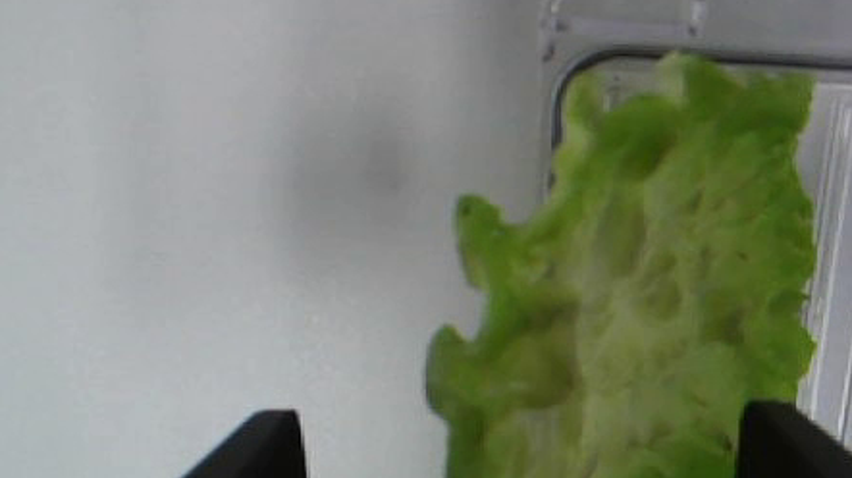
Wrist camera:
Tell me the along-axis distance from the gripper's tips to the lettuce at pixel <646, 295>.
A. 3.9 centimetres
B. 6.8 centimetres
A
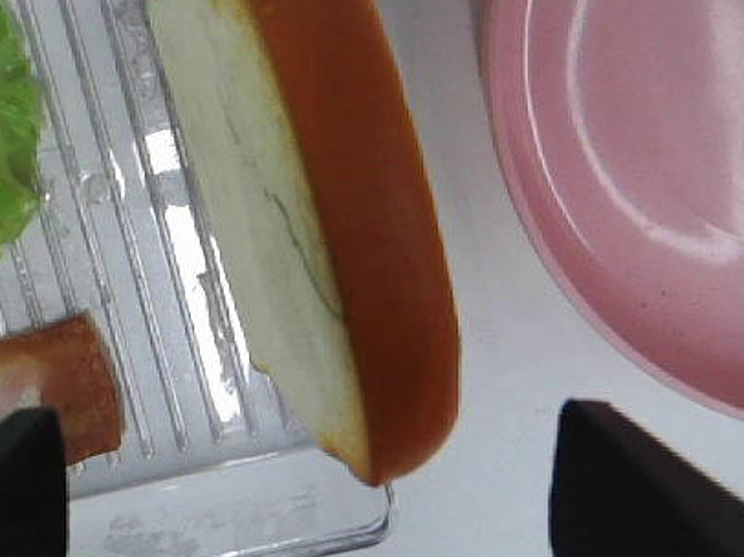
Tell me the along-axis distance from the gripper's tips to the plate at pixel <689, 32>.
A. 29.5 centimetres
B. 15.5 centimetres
B
